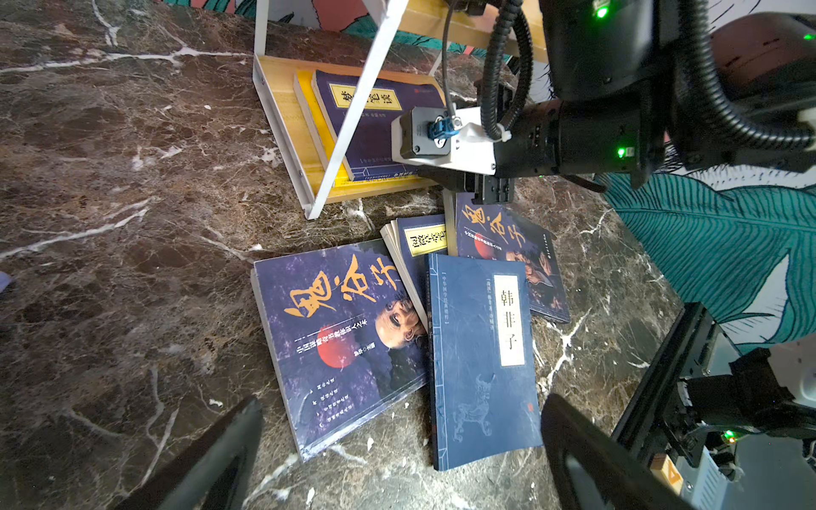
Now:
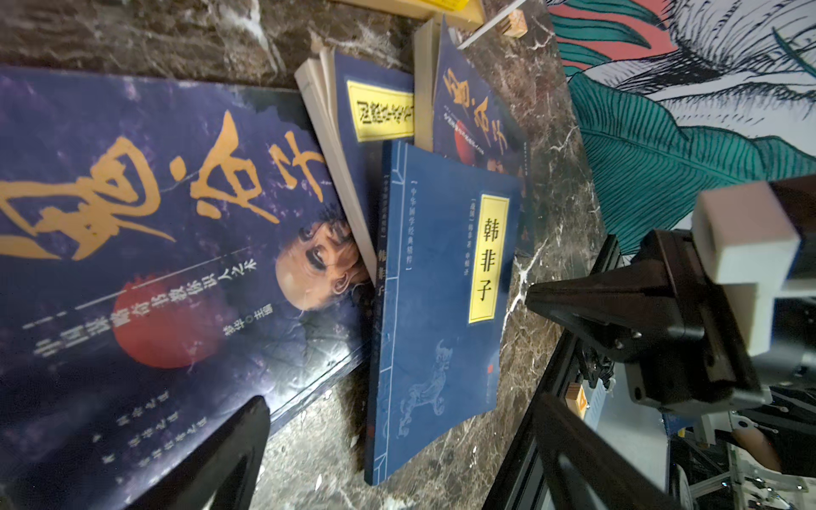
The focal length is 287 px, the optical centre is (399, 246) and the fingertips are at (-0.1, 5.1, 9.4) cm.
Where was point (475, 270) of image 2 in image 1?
[500, 326]
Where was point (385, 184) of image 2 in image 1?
[427, 276]
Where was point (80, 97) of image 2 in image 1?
[311, 259]
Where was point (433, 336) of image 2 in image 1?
[472, 370]
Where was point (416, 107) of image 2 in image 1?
[447, 231]
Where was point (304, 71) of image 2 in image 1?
[384, 229]
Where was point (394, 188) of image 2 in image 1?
[432, 277]
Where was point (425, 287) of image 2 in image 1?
[460, 334]
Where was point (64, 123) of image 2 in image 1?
[307, 268]
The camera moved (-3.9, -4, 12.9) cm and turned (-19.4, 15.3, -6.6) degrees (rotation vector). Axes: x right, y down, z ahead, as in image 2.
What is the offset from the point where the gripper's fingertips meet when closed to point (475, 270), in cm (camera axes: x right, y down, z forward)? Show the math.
In image 1: (500, 326)
Lens distortion: small
Without the rotation = (500, 326) rotated by (19.4, -15.3, 6.6) degrees = (413, 231)
Parallax in x = 413 - 475 = -62 px
Pixels from centre = 413 - 399 = 14 px
Depth = (focal length · move right - pixels from centre · move ahead) / parallax = (287 · (-3.9) - 14 · 12.9) / (-62) = (-1119.3 - 180.6) / (-62) = -1299.9 / (-62) = 21.0 cm
Right of the camera ≈ 5.6 cm
Down from the camera ≈ 1.6 cm
From the fingertips = (right, down, depth) - fingertips = (5.6, 1.6, 21.0) - (-0.1, 5.1, 9.4) = (5.7, -3.5, 11.6) cm
Between the fingers? no
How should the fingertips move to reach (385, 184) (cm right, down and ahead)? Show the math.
In image 1: (427, 276)
Lens distortion: small
Without the rotation = (427, 276) rotated by (19.4, -15.3, 6.6) degrees = (351, 175)
Parallax in x = 351 - 385 = -34 px
Pixels from centre = 351 - 399 = -48 px
Depth = (focal length · move right - pixels from centre · move ahead) / parallax = (287 · (-3.9) - (-48) · 12.9) / (-34) = (-1119.3 - (-619.2)) / (-34) = -500.1 / (-34) = 14.7 cm
Right of the camera ≈ -0.7 cm
Down from the camera ≈ -3.0 cm
From the fingertips = (right, down, depth) - fingertips = (-0.7, -3.0, 14.7) - (-0.1, 5.1, 9.4) = (-0.6, -8.1, 5.3) cm
Between the fingers? no
